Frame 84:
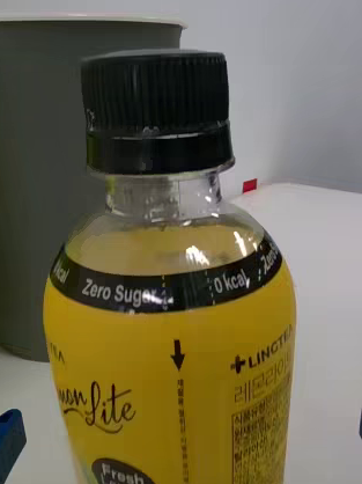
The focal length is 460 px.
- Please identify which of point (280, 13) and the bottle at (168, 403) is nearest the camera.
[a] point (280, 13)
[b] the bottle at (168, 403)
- [b]
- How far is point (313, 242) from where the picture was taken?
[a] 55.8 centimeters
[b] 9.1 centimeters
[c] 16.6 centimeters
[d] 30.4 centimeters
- [a]
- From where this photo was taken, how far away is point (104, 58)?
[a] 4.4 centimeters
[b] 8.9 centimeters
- [b]
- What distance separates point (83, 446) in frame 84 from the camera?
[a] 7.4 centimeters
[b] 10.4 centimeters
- [b]
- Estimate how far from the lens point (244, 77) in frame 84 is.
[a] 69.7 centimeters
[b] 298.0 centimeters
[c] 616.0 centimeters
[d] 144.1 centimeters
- [a]
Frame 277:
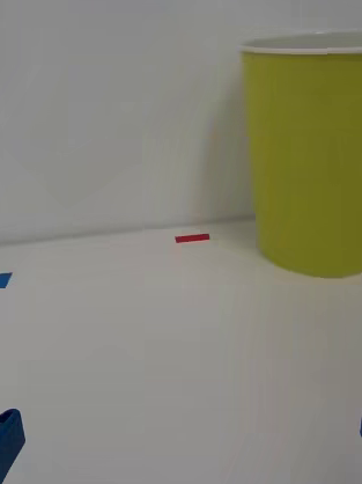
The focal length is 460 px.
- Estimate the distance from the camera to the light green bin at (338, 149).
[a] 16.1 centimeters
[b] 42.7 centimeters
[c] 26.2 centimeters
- [b]
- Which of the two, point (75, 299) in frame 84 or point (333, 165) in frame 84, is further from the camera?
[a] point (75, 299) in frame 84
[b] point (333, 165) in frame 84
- [b]
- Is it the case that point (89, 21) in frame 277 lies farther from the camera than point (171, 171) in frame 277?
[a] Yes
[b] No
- [b]
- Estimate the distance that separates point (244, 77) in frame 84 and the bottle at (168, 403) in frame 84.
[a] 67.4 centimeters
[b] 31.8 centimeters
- [a]
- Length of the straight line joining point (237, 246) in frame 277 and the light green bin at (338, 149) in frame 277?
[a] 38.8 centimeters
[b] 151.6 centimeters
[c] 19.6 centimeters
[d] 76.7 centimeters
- [c]
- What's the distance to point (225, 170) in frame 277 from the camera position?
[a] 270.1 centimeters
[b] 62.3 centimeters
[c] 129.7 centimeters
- [b]
